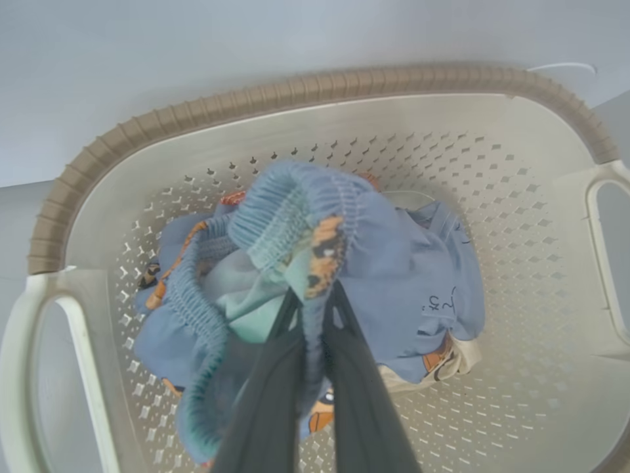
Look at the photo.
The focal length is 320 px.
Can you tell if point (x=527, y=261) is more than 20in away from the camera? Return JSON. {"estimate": false}
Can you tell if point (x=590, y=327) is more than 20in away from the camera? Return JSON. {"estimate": false}
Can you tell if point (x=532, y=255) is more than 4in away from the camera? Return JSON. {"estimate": true}
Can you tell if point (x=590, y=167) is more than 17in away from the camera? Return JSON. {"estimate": false}
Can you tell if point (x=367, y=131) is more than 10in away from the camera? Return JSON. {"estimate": false}
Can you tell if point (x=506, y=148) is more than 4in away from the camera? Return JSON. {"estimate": true}
